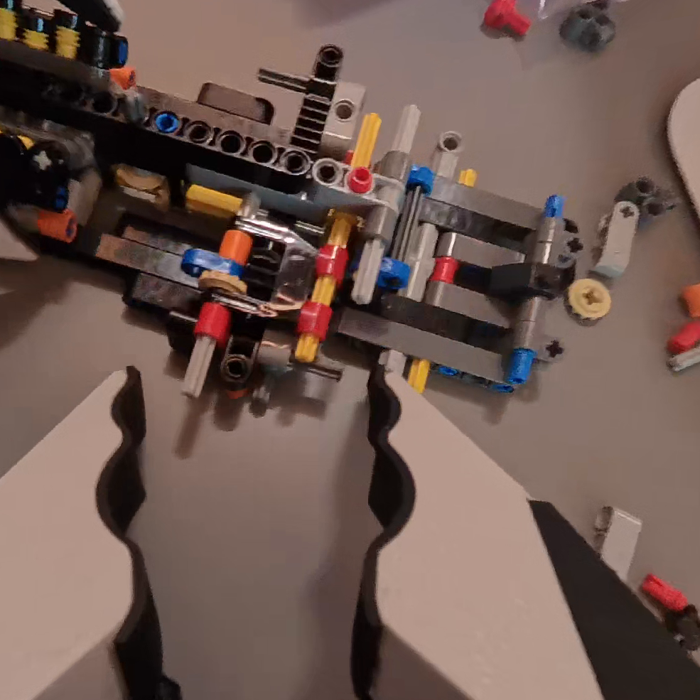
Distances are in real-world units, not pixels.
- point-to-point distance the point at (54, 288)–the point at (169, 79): 8.0 centimetres.
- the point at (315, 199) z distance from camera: 15.1 centimetres.
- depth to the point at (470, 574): 7.9 centimetres.
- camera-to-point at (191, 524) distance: 13.8 centimetres.
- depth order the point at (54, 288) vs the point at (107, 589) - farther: The point at (54, 288).
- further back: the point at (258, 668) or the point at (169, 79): The point at (169, 79).
